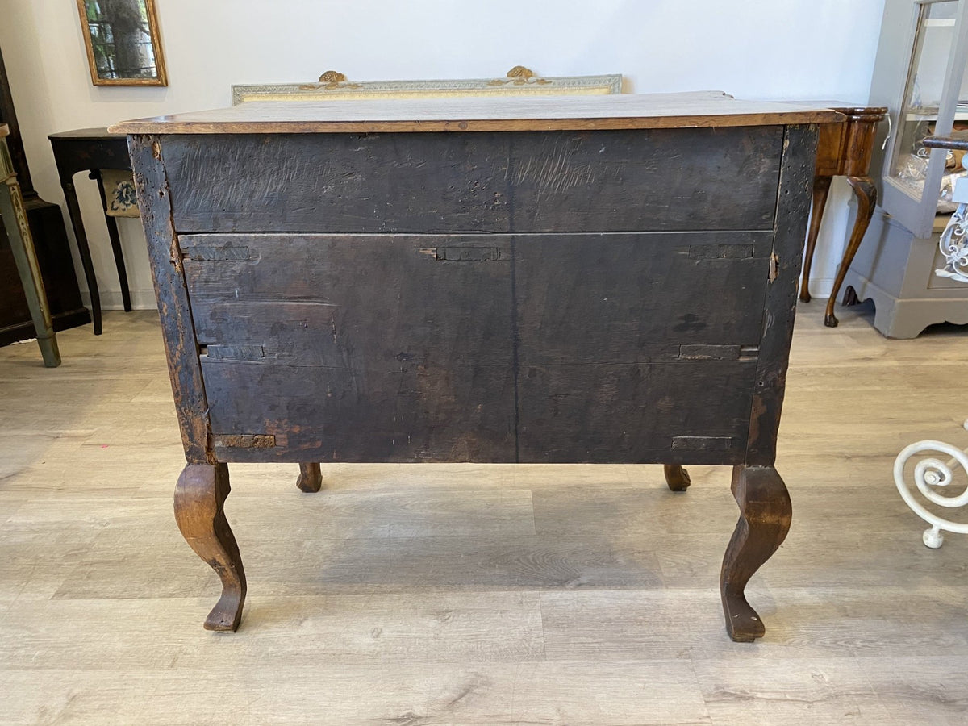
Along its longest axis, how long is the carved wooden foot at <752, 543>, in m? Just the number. 0.30
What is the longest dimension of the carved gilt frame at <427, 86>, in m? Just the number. 1.25
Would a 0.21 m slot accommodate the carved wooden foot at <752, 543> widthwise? Yes
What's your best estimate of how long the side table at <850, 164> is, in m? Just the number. 0.66
